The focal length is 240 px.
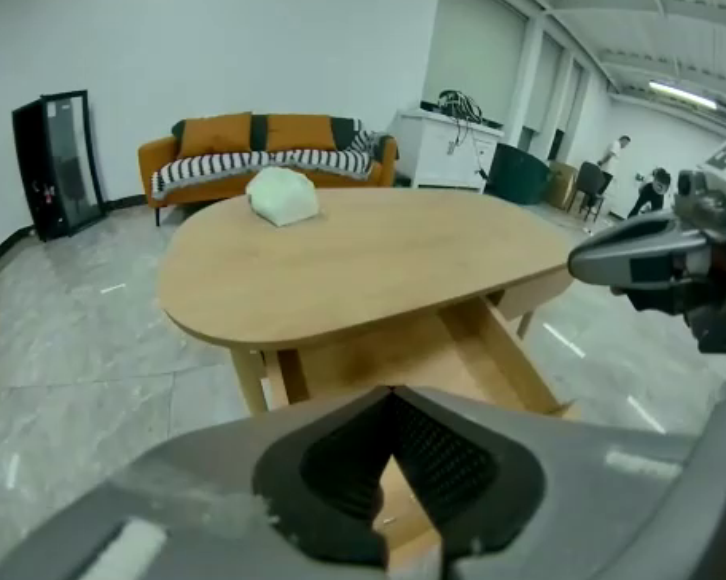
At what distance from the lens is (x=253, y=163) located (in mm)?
1276

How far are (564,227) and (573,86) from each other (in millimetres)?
2613

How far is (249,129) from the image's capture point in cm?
143.3

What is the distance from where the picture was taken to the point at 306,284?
0.984 feet

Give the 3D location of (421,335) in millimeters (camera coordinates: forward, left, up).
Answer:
(381, -93, -75)

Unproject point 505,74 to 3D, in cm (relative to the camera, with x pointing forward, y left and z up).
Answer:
(185.9, -163.5, 250.4)

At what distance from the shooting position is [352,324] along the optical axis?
25.6 centimetres

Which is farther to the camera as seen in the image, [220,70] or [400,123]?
[400,123]

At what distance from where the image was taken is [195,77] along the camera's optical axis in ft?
3.830

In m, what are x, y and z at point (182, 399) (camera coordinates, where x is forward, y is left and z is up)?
(0.576, 0.508, -0.314)

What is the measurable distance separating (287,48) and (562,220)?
10.616 ft

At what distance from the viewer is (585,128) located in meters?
2.439

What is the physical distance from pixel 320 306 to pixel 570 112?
478.3 cm

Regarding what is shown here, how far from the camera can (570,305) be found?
1006mm

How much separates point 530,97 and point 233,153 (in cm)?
352.7

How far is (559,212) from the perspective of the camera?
7.995 feet

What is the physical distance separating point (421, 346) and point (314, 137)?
1.765m

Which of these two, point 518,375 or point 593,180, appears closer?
point 518,375

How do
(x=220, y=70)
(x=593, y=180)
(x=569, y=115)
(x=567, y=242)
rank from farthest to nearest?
(x=569, y=115), (x=593, y=180), (x=220, y=70), (x=567, y=242)

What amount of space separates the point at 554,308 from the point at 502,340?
37.92 inches

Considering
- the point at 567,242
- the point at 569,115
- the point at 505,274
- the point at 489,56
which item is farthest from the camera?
the point at 569,115

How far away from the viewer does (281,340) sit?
0.231 metres

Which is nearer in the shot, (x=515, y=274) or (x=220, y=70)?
(x=515, y=274)
